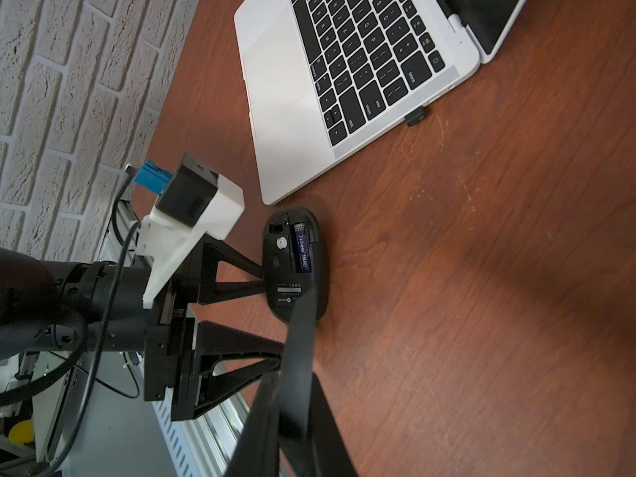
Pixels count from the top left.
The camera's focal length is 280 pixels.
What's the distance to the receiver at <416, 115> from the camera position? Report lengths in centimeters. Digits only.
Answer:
22.6
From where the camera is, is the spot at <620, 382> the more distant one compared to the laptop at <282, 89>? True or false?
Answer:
false
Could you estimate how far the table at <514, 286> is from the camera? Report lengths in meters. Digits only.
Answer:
0.179
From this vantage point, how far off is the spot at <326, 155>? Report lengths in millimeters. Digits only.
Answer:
273
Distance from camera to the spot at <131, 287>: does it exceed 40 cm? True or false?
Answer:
false
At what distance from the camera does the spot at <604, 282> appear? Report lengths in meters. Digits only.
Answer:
0.158
